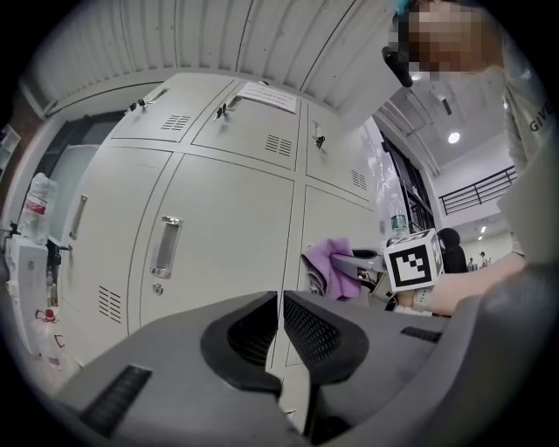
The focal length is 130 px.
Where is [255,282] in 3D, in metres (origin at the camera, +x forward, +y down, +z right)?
(0.227, 0.108, -0.045)

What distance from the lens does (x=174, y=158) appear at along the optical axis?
0.228 meters

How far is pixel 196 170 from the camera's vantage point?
239 millimetres

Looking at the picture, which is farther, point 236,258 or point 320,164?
point 320,164

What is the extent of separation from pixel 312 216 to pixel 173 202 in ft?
0.966

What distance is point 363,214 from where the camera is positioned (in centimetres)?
36.9

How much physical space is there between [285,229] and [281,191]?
0.086 m

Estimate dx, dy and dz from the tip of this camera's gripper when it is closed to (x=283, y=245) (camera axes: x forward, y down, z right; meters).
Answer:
(0.152, -0.009, -0.001)

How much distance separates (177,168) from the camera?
0.226 m

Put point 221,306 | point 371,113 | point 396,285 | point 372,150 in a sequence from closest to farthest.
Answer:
point 221,306, point 396,285, point 372,150, point 371,113

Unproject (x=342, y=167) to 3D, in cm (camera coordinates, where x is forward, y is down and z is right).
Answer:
(39.1, -18.6, 20.6)

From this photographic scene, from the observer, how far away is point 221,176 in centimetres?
25.4

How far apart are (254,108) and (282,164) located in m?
0.240

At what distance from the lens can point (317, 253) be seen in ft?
0.871

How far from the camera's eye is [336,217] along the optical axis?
32.6 centimetres

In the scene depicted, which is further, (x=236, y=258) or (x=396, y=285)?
(x=236, y=258)

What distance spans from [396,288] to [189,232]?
340 mm

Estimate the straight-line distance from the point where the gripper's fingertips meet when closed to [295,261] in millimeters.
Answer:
156

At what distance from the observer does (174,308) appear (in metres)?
0.168

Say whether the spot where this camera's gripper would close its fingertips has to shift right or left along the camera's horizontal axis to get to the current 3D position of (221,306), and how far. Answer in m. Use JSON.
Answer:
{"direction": "left", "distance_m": 0.047}

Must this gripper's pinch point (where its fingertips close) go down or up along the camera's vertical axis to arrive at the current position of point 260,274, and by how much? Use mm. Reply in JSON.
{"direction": "down", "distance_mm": 41}

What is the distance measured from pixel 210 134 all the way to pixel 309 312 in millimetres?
390

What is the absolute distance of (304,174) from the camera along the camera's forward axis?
0.327 m

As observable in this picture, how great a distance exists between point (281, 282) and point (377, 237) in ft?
1.134

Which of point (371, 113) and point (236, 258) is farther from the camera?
point (371, 113)

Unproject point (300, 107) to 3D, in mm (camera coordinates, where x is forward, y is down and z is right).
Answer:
(420, -459, 82)

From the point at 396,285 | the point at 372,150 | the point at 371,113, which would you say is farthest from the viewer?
the point at 371,113
